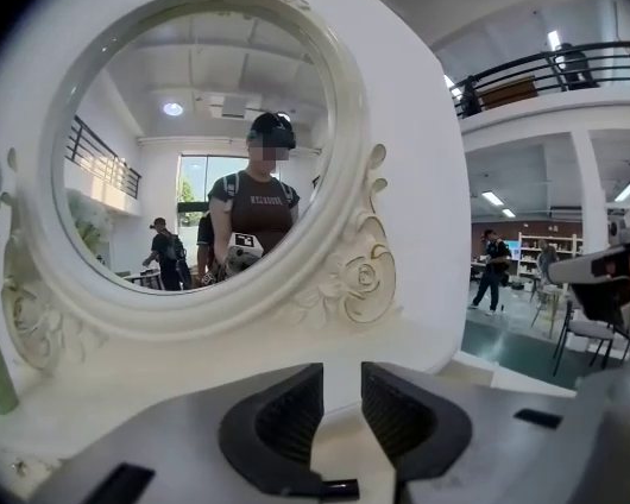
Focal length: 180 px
Input: So how far away from us is the spot at column 426, row 338 in this picture?
Output: I'd say 23 cm.
Input: What's nearer the camera in this picture, the spot at column 272, row 323 or the spot at column 430, row 389?
Output: That's the spot at column 430, row 389.
Input: So is the spot at column 467, row 186 further from the camera than 40 cm, would you say? Yes or no?
Output: Yes
Input: Could you check which is nearer to the camera, the spot at column 350, row 181 or the spot at column 395, row 415?
Output: The nearer one is the spot at column 395, row 415.
Input: i need the depth for the spot at column 367, row 352
Output: Maybe 22 cm.
